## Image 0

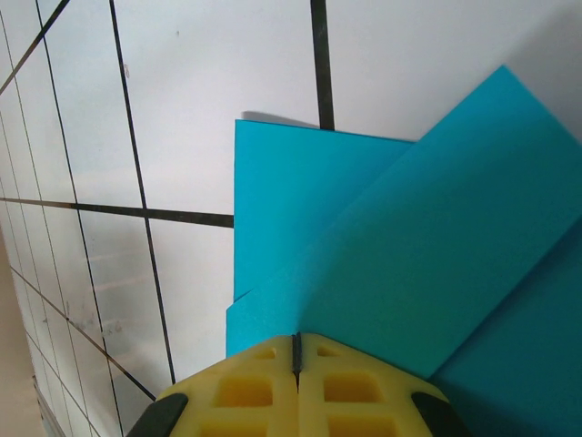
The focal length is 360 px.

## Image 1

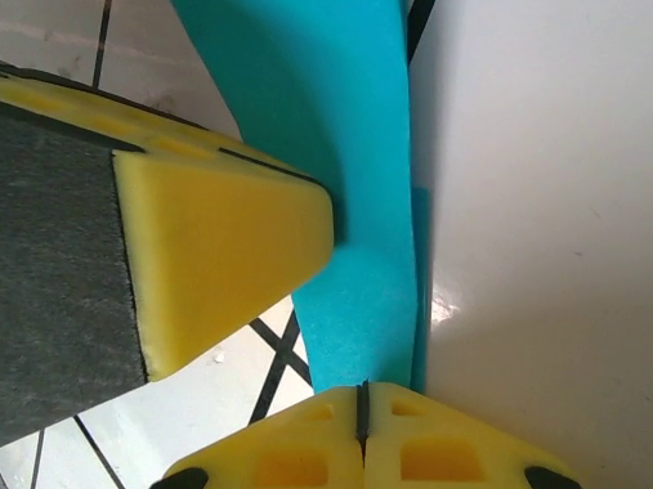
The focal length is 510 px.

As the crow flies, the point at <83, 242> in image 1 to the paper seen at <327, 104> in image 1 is 2in.
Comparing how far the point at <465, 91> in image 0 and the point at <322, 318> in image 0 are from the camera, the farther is the point at <322, 318> in image 0.
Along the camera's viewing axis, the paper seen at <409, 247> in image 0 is 3in out.
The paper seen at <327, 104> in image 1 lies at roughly 4in from the camera.
